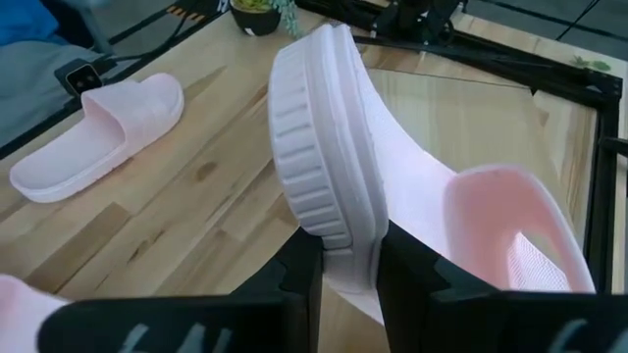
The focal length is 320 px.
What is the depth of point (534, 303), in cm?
3.6
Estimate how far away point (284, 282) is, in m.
0.064
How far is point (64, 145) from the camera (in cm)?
42.6
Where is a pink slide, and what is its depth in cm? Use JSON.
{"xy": [131, 109], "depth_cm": 43.1}
